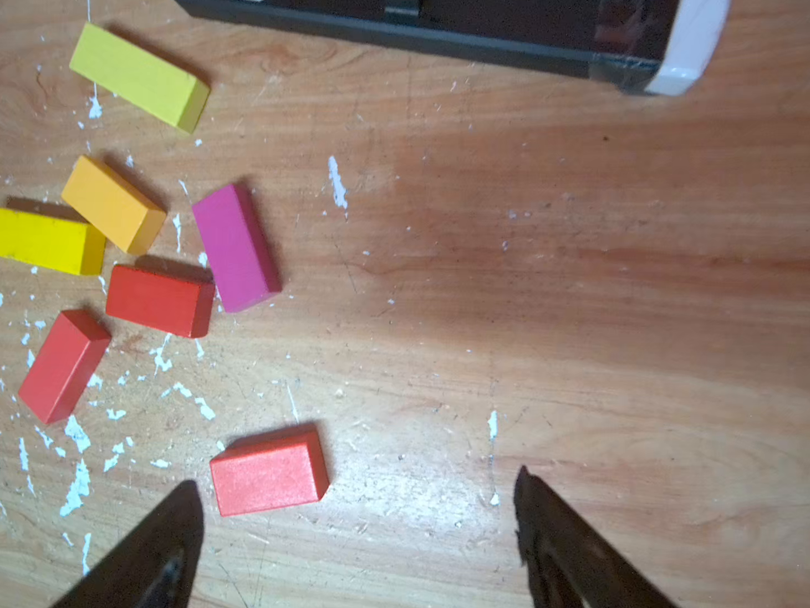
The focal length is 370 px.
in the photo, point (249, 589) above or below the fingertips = below
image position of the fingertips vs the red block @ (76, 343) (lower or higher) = lower
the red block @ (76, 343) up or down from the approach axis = down
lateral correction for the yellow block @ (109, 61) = left
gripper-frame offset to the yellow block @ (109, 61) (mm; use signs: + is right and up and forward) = (-151, 100, 191)
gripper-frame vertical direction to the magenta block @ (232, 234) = up
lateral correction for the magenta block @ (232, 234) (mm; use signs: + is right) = -71
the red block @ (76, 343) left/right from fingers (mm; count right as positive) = -171
